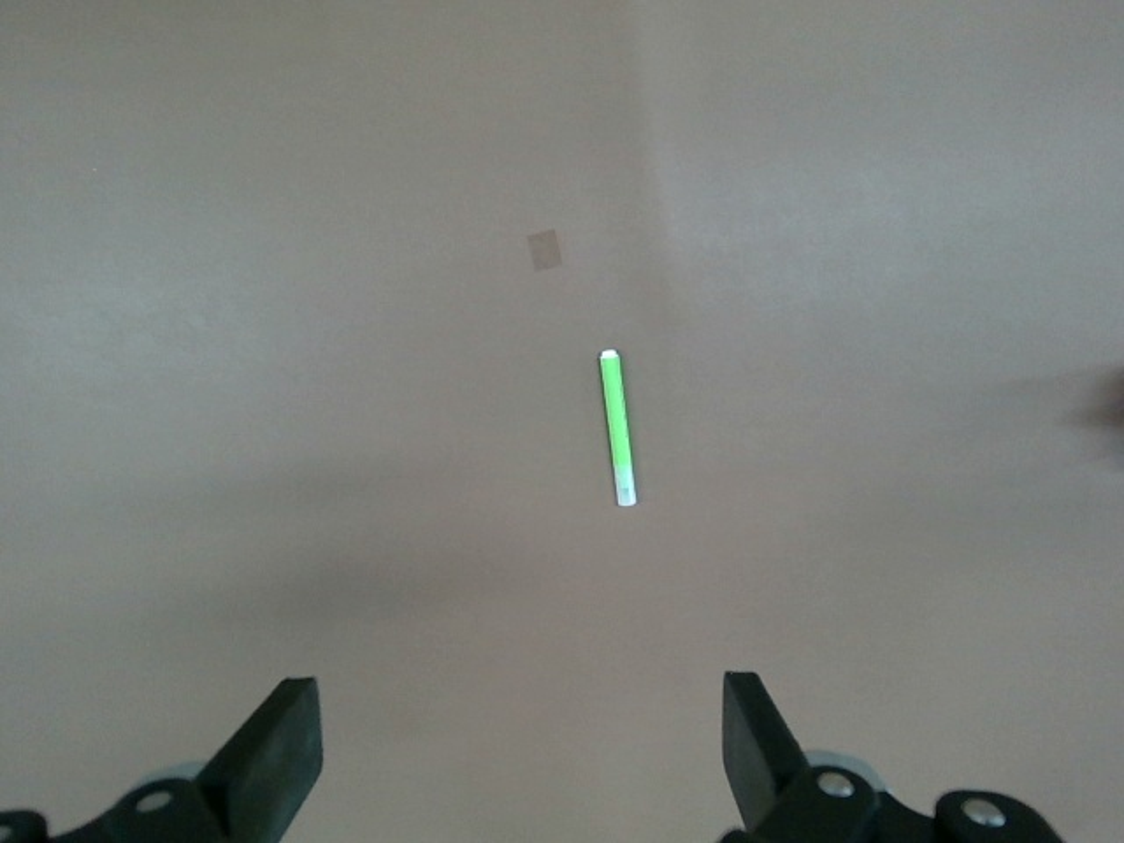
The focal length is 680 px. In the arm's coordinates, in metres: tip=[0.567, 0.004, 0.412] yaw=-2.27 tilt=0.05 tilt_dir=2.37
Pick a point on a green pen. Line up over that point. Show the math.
Green pen: pixel (610, 360)
Going straight down, the gripper lands at: (557, 431)
Error right in the image ≈ 0.046 m
Error up in the image ≈ 0.059 m
Image right, in the arm's axes = (cos(yaw), sin(yaw)) = (cos(-2.27), sin(-2.27)) = (-0.644, -0.765)
Image up, in the arm's axes = (-sin(yaw), cos(yaw)) = (0.765, -0.644)
Move = error right × image right + error up × image up = 0.046 × (-0.644, -0.765) + 0.059 × (0.765, -0.644) = (0.016, -0.073) m
Target = tip + move = (0.567, 0.004) + (0.016, -0.073) = (0.583, -0.069) m
Distance to move = √(0.016² + (-0.073)²) = 0.075 m
Lined up already (within 0.02 m)? 0.075 ≥ 0.02, so no
